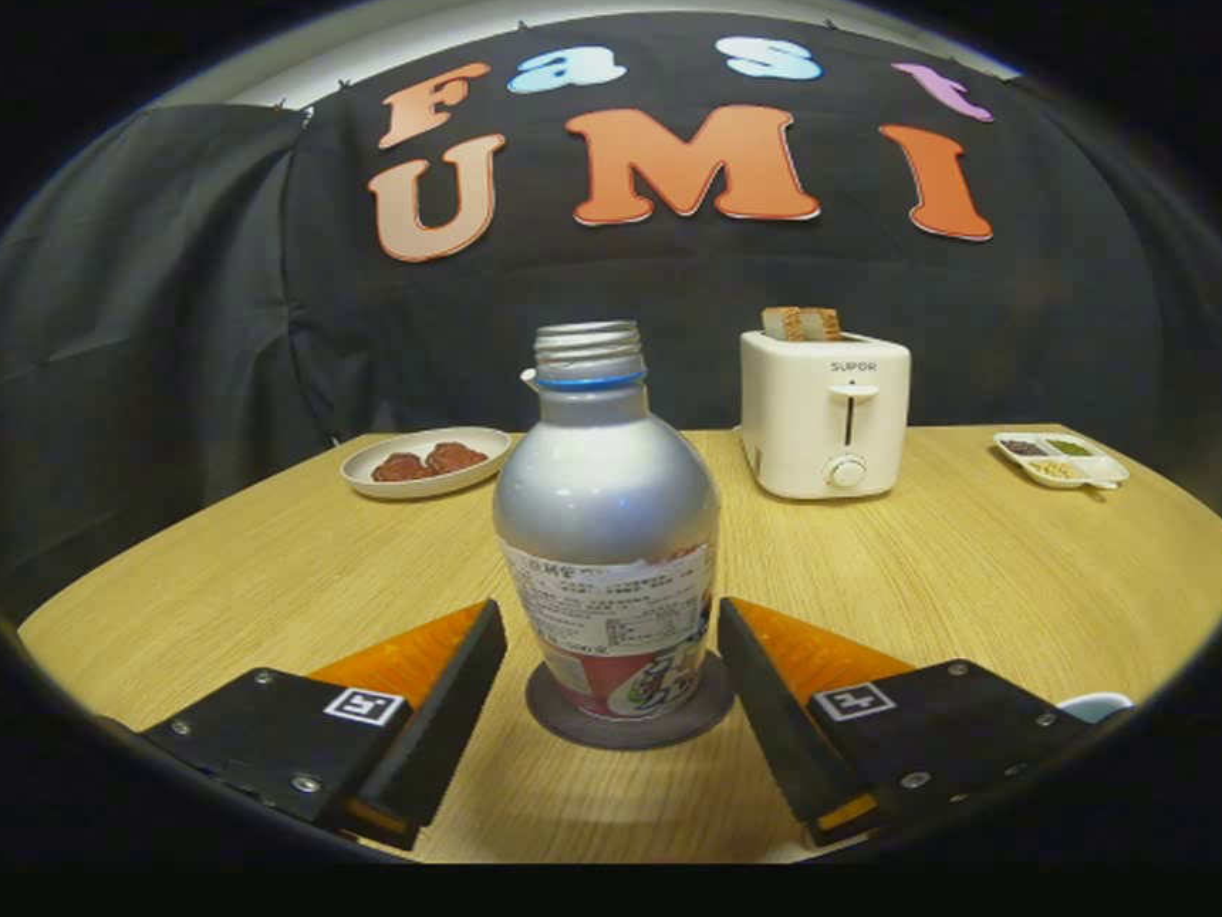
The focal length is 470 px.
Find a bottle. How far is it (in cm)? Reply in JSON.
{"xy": [607, 529], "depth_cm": 11.8}
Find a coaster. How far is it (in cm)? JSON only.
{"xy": [630, 735], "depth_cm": 16.1}
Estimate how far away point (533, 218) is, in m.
0.73
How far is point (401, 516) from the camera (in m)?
0.45
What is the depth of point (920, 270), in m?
0.54
